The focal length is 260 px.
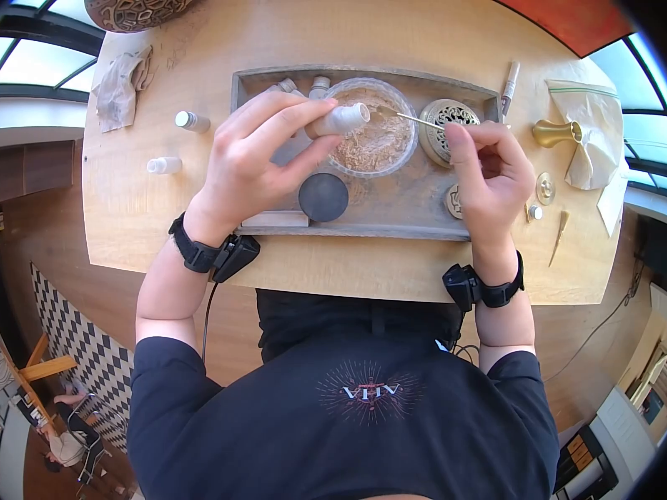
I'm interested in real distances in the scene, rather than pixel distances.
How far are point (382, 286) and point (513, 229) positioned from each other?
0.695 ft

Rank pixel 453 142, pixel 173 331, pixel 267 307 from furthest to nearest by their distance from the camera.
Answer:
1. pixel 267 307
2. pixel 173 331
3. pixel 453 142

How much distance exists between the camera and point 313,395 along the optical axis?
0.852 ft

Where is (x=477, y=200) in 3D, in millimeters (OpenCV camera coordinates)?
(114, -39, 176)

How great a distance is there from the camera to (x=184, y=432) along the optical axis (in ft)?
0.52

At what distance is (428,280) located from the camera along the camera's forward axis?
32.3 centimetres

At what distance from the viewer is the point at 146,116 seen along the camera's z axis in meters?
0.25

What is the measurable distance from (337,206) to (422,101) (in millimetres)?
170

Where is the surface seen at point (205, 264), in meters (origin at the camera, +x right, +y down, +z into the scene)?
(-0.133, 0.015, 0.243)

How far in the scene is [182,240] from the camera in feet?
0.75

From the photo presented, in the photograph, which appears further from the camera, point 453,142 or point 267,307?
point 267,307

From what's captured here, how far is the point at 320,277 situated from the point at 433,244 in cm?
14.9

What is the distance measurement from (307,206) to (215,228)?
0.09 metres

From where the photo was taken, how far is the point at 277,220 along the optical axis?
10.58 inches

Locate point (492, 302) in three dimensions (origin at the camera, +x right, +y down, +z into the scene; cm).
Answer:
(19.1, 6.0, 26.0)

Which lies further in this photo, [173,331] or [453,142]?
[173,331]

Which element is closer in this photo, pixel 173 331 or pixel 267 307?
pixel 173 331

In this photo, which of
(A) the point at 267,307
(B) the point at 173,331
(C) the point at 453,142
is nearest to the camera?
(C) the point at 453,142

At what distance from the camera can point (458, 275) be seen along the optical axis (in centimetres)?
27.9

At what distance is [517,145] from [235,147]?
0.21m

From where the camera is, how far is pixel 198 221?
0.714 feet

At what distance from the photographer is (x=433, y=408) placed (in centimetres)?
21.8

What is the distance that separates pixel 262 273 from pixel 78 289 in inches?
76.66
